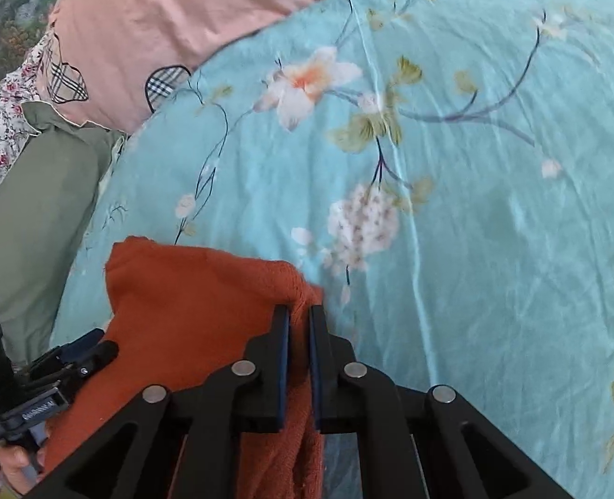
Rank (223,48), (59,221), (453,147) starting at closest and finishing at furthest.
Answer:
(453,147), (223,48), (59,221)

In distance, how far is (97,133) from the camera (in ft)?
1.599

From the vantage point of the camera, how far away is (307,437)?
0.095m

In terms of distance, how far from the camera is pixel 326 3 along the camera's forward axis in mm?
242

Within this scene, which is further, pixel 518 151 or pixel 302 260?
pixel 302 260

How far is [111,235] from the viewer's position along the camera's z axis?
0.364m

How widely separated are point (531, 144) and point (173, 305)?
0.223m

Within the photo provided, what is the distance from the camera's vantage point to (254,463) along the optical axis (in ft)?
0.272

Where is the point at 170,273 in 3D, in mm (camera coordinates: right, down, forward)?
(-92, 17, 179)

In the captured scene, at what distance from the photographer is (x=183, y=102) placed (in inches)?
14.63

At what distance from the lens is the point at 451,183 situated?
0.412 feet

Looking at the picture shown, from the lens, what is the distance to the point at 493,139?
0.117 metres

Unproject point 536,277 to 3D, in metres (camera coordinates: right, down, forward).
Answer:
(0.087, 0.012, 0.084)

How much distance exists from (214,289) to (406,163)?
12.7 centimetres

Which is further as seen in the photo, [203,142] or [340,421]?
[203,142]

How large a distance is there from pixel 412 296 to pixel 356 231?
0.162 ft

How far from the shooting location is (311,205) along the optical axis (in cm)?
17.5

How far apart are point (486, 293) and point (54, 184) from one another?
693 mm

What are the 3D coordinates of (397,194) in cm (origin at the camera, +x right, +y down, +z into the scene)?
(4.7, -2.8, 14.3)

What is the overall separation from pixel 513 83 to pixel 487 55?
3.1cm

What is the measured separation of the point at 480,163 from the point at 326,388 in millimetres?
121

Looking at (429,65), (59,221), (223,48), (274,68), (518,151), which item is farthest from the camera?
(59,221)

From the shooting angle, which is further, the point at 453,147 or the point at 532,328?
the point at 453,147
